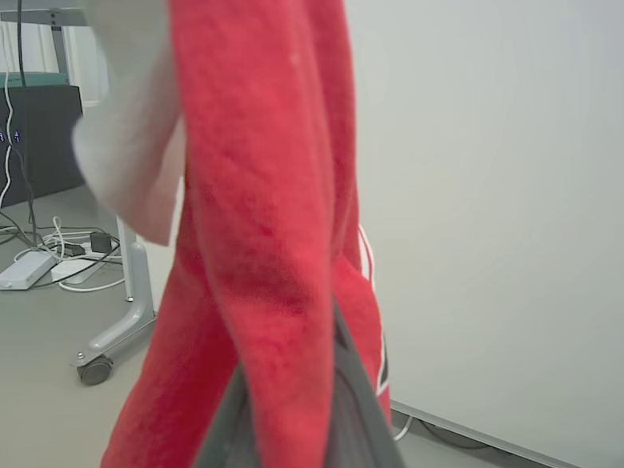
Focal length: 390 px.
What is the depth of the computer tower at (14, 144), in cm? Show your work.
Physical span ~ 45.8 cm
Endpoints: (10, 88), (19, 202)
Apparent span = sqrt((19 - 10)**2 + (202 - 88)**2) = 114 px
Distance = focal length * physical span / apparent span = 390 * 45.8 / 114 = 156.7 cm
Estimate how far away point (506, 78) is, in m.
0.450
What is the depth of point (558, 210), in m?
0.479
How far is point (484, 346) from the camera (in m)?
0.589
